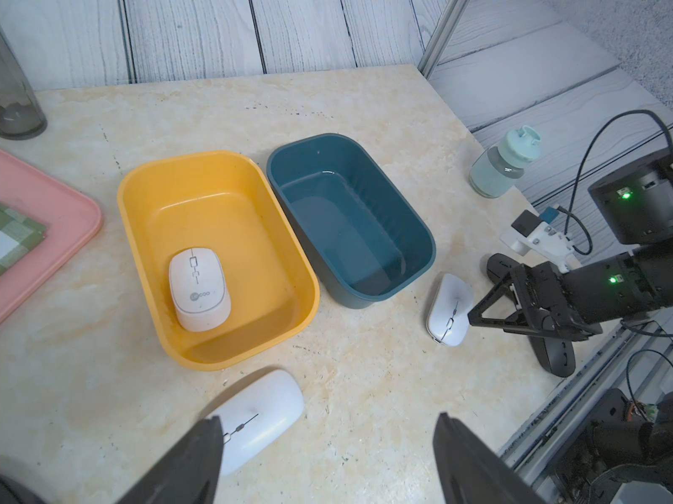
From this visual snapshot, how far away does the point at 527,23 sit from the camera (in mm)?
604

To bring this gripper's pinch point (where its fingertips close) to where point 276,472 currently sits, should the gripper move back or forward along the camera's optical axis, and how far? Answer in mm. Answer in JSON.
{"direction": "forward", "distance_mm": 178}

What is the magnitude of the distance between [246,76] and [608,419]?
2.533ft

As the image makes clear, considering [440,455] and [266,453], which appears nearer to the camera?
[440,455]

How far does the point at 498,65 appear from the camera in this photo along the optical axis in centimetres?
65.8

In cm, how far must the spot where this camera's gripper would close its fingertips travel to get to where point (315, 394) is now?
24.5

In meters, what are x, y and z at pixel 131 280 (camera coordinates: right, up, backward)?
(-0.234, -0.031, -0.307)

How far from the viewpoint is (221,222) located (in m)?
0.373

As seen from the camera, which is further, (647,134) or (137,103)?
(647,134)

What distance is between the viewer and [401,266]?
42.3 centimetres

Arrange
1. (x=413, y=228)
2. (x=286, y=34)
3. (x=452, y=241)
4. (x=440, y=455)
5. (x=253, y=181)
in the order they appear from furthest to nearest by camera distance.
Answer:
(x=286, y=34) > (x=452, y=241) > (x=413, y=228) > (x=253, y=181) > (x=440, y=455)

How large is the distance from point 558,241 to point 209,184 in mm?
435

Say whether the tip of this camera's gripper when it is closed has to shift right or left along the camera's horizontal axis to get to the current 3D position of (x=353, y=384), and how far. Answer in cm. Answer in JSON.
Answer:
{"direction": "right", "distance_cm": 2.6}

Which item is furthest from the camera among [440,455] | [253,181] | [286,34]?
[286,34]

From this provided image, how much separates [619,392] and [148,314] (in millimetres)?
662

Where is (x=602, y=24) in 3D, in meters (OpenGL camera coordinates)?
(0.450, 0.365, -0.528)

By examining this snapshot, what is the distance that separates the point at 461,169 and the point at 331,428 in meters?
0.530

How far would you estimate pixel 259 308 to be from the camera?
0.336m

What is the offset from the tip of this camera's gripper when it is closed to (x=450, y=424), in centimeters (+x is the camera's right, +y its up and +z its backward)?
(4.0, 0.5, 0.6)

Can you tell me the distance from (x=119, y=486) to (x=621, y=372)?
2.273 ft

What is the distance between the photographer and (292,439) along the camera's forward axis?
0.288m

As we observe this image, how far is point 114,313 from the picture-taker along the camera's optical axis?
0.286 meters

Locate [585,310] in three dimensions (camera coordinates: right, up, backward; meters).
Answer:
(0.253, -0.056, -0.302)

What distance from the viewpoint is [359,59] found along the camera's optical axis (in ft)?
2.216

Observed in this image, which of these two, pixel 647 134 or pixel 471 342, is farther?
pixel 647 134

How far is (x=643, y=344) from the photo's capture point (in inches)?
20.59

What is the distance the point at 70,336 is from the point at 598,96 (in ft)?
2.837
